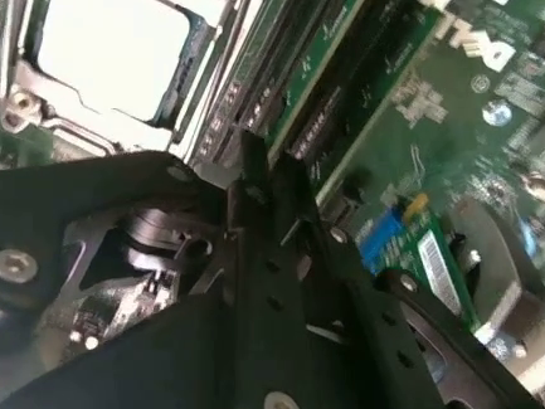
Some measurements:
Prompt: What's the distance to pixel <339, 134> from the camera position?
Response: About 6.5 in from the camera.

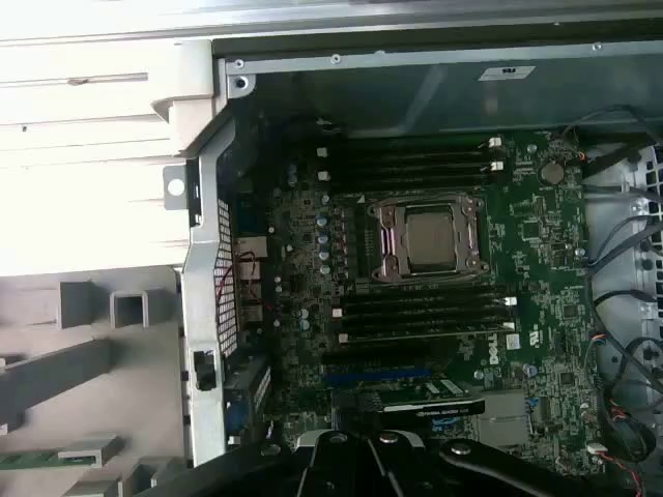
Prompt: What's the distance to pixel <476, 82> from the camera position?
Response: About 10.4 in from the camera.

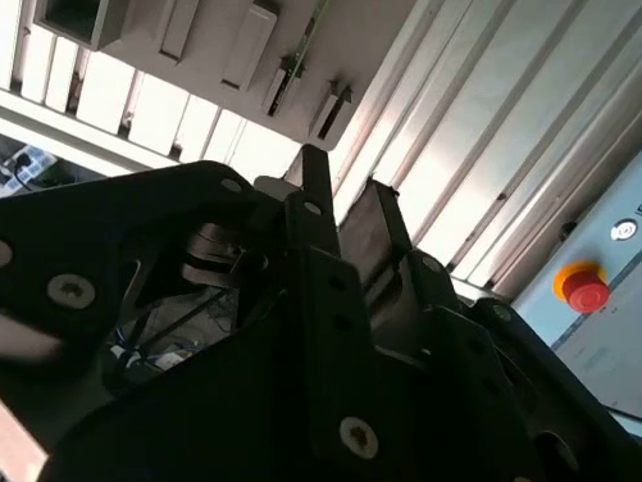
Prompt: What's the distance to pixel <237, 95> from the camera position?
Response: About 13.3 in from the camera.

